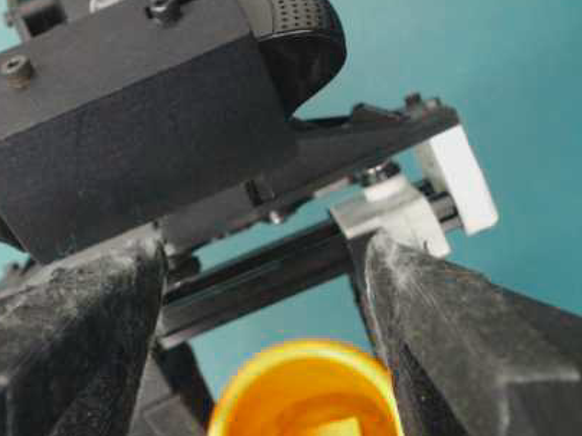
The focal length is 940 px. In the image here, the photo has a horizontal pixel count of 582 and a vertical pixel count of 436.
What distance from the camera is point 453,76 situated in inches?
18.06

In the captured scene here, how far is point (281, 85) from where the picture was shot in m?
0.19

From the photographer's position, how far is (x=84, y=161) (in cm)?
17.4

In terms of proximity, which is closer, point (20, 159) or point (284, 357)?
point (20, 159)

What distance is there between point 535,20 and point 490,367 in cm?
39.6

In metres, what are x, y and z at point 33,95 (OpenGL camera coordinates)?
(-0.048, 0.023, -0.175)

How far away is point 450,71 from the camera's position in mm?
460

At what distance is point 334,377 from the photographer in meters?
0.29

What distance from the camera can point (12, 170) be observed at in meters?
0.17

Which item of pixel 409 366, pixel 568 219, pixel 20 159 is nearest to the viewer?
pixel 409 366

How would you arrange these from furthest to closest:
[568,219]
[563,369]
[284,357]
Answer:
[568,219] > [284,357] > [563,369]

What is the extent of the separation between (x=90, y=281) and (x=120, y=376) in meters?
0.02

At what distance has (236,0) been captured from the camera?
0.18m

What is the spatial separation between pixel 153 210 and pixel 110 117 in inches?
0.97

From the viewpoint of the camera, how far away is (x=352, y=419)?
301 mm

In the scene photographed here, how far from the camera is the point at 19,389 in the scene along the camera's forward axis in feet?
0.31

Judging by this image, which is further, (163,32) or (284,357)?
(284,357)

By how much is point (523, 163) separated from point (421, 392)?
321mm

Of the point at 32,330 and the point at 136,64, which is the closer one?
the point at 32,330

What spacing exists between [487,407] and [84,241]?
110mm

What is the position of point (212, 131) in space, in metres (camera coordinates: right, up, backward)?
(-0.015, 0.016, -0.178)

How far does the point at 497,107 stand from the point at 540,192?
4.8 cm

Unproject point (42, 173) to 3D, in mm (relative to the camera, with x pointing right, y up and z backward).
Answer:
(-46, 8, -173)
